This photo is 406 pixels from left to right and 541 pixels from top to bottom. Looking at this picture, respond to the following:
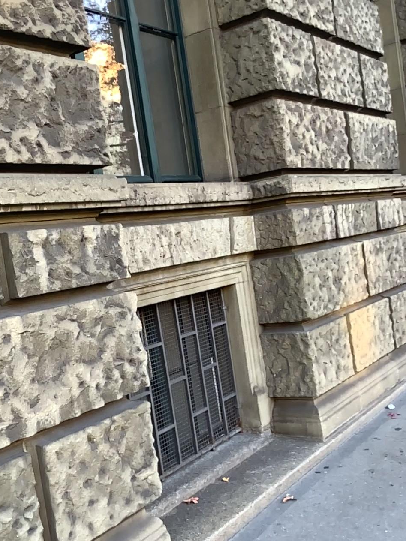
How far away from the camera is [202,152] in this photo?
15.1 ft

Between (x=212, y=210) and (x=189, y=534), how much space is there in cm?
186

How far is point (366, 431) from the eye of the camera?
15.4ft

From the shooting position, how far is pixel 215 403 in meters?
4.45

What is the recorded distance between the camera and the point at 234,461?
4.15 meters

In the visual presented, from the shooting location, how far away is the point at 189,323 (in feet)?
13.8

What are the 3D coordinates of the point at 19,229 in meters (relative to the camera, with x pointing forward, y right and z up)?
(2.58, -0.69, 0.15)

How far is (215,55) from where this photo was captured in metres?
4.57

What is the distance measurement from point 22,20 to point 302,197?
98.7 inches

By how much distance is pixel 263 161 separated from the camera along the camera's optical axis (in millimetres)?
4491

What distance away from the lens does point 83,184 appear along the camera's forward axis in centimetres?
286

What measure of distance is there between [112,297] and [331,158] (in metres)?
2.59

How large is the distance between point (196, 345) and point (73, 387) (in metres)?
1.62

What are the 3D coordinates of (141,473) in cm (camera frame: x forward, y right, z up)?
(303, -27, -91)

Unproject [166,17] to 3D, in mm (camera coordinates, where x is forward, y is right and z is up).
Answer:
(4664, -243, 1719)

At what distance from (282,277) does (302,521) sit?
5.56ft

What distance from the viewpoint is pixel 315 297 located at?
184 inches

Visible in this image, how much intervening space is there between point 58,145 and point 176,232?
4.10 ft
